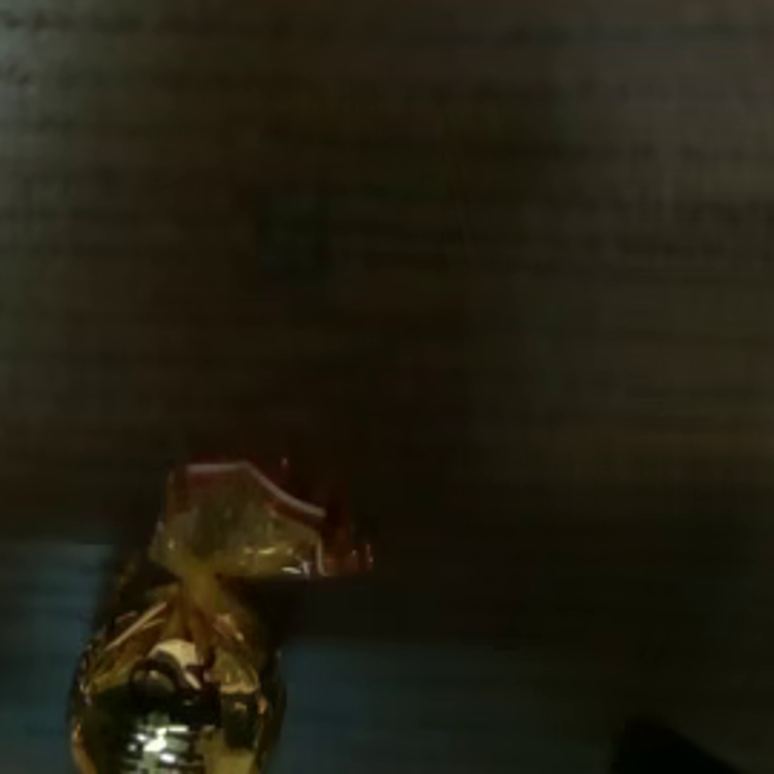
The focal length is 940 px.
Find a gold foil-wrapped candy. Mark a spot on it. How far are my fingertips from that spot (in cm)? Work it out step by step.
Where the fingertips would meet: at (255, 716), depth ~ 9.9 cm
Gold foil-wrapped candy: at (176, 683), depth ~ 8.5 cm
Forward = object depth - fingertip depth = 8.5 - 9.9 = -1.4 cm
Right of the fingertips ~ -0.7 cm
Down from the fingertips ~ -0.7 cm
Straight-line distance = sqrt(forward**2 + right**2 + down**2) = sqrt((-1.4)**2 + (-0.7)**2 + (-0.7)**2) = 1.7 cm
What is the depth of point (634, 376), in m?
0.090
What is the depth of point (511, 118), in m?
0.082
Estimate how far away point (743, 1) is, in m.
0.078
